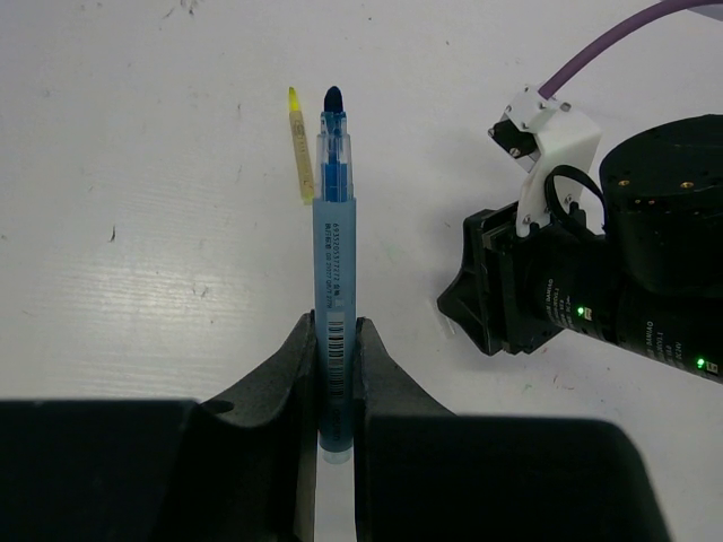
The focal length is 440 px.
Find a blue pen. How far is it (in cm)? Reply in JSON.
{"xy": [334, 203], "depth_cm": 10.7}
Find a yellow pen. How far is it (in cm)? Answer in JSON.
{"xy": [302, 155], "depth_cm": 38.1}
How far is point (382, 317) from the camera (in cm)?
37.6
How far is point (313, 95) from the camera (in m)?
0.397
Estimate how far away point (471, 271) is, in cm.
30.5
